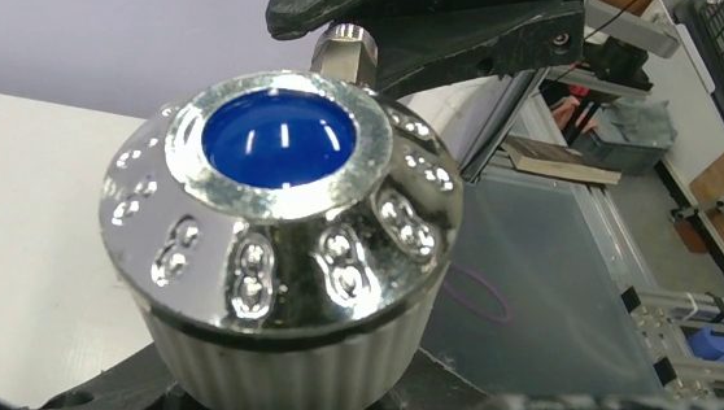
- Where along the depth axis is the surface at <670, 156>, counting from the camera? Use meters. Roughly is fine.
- 2.79 m
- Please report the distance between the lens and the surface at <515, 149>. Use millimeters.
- 1051 mm
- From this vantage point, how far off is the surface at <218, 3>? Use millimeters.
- 761 mm
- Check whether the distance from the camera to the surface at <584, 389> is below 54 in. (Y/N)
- Y
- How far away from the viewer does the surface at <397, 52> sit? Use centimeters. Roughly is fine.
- 21 cm
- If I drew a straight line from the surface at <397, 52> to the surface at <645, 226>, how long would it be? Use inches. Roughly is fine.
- 104 in
